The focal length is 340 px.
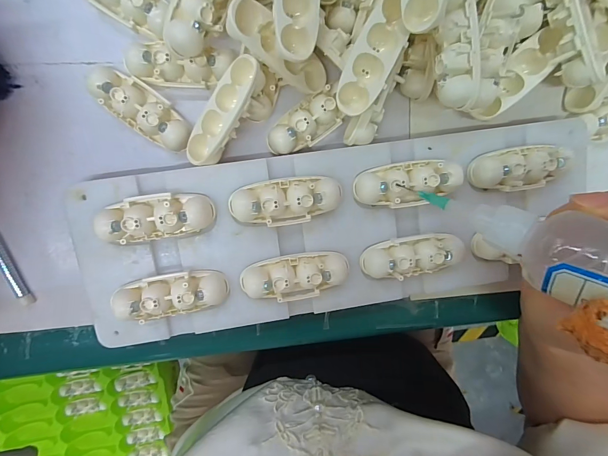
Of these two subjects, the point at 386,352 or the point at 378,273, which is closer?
the point at 378,273

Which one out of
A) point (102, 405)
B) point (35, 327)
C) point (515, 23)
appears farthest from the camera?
point (102, 405)

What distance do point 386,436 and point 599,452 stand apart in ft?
0.53

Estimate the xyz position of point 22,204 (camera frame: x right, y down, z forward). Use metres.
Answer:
(-0.169, -0.014, 0.205)

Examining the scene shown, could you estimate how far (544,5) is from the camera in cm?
18.8

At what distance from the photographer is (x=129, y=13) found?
18.6 cm

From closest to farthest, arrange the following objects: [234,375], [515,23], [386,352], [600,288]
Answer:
1. [600,288]
2. [515,23]
3. [234,375]
4. [386,352]

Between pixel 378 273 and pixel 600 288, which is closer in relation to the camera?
pixel 600 288

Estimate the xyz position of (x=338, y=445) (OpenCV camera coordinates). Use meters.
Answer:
(0.023, 0.148, 0.232)

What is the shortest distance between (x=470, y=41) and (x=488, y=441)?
0.801 ft

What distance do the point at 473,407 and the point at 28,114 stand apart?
0.72 metres

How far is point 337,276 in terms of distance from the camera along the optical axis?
19.7 cm

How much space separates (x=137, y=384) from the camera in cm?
50.8

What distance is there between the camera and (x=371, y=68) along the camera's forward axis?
191 millimetres

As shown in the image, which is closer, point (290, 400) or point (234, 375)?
point (290, 400)

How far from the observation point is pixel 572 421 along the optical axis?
0.868ft

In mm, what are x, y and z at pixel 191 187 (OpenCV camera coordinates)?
(-64, -23, 193)

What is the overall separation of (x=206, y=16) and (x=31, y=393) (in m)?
0.62

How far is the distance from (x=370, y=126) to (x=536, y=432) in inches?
11.75

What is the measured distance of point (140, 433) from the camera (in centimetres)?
52.2

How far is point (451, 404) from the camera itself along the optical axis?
0.38 metres

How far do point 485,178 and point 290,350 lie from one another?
290mm

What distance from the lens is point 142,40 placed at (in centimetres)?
19.7
